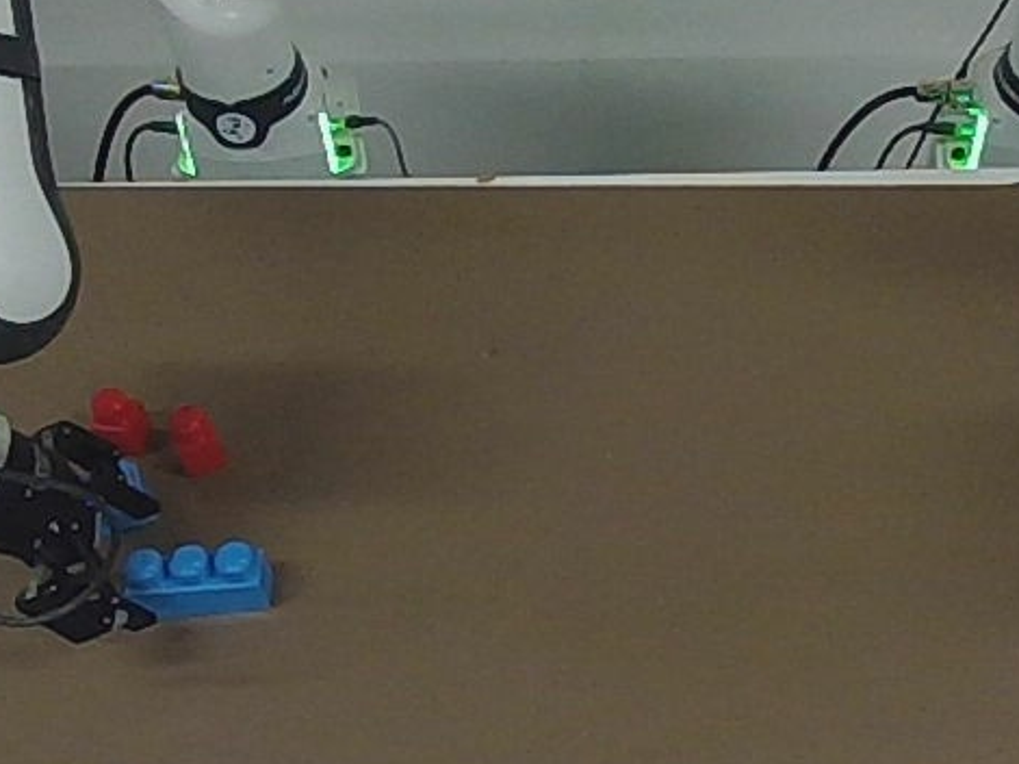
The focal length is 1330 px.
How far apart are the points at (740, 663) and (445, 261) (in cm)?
46.4
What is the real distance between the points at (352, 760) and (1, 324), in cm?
37.5
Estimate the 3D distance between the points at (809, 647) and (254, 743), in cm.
39.7
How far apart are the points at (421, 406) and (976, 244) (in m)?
0.520
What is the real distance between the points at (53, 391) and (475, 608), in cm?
40.9
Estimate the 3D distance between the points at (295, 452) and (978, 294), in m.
0.598
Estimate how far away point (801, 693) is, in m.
0.948
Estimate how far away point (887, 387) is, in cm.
111.0
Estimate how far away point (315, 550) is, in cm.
101.0
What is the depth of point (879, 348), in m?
1.137
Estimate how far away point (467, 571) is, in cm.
100.3
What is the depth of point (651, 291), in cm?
116.9
